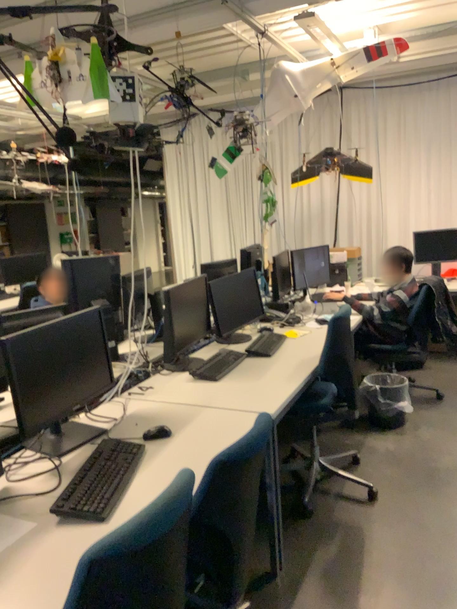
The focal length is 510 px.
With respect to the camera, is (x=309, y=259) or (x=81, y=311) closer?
(x=81, y=311)

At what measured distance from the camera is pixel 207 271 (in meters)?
3.43

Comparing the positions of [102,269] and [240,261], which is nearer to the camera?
[102,269]

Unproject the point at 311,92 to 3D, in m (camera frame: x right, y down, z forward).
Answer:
(0.71, -1.72, 4.27)

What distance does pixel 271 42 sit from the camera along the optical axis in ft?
11.9

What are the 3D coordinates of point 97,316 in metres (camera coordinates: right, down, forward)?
(-0.56, 0.08, 2.19)

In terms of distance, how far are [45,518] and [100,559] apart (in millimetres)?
641

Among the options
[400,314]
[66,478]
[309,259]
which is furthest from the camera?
[309,259]

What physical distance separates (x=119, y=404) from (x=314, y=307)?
2127 mm

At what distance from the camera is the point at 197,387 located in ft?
8.24

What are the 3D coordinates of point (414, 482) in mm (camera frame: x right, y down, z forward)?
(1051, 1042, 2861)

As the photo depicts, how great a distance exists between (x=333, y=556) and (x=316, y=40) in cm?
348

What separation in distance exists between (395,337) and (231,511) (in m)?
2.82

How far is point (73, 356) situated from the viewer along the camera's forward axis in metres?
2.03

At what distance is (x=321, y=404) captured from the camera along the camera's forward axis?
279 centimetres

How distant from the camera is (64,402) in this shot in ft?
6.41

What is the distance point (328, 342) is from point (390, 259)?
168 centimetres

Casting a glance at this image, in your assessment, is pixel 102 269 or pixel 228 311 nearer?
pixel 102 269

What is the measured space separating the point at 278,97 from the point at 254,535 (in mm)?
3274

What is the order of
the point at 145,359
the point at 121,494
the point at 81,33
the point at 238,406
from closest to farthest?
the point at 121,494
the point at 81,33
the point at 238,406
the point at 145,359

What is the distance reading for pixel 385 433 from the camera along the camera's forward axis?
3496 millimetres

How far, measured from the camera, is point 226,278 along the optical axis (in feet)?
10.9

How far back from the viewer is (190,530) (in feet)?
4.89
